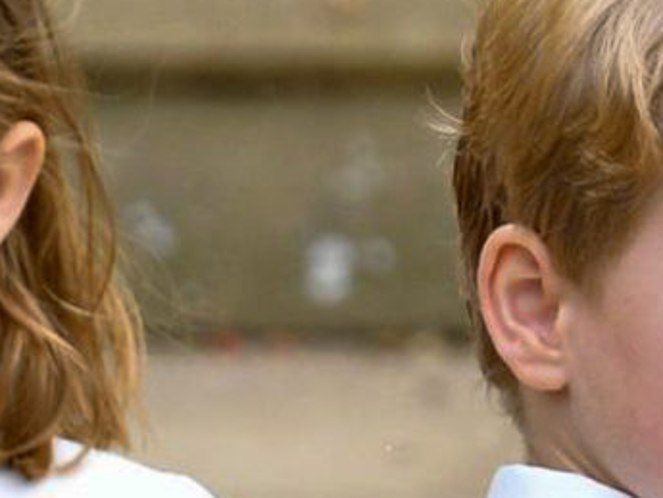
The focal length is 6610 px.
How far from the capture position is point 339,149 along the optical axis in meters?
11.2

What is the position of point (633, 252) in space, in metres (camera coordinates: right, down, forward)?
(0.22, 0.00, 4.84)

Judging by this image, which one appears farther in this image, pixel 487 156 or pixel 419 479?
pixel 419 479

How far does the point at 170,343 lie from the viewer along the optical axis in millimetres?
11067

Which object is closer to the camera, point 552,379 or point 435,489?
point 552,379

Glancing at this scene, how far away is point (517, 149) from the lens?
500 centimetres

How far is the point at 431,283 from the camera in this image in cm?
1116

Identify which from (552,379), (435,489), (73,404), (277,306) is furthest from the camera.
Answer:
(277,306)

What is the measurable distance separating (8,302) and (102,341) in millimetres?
183

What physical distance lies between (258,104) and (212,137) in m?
0.10

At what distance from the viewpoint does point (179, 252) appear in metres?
11.2

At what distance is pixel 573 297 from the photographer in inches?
195

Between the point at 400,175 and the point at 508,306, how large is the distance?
6093mm

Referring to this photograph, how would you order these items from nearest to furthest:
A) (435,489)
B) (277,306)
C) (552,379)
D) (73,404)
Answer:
(552,379) → (73,404) → (435,489) → (277,306)

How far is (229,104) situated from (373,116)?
9.7 inches

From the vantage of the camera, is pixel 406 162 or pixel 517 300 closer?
pixel 517 300

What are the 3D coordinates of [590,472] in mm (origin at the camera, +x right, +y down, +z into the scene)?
(198, 170, 5051)

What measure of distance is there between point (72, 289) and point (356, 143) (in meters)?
5.17

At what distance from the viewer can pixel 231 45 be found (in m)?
11.0

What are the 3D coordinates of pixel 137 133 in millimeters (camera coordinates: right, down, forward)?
(-325, -193, 11082)

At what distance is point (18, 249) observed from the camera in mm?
5945

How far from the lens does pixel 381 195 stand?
36.6 ft

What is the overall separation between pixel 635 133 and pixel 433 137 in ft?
20.7
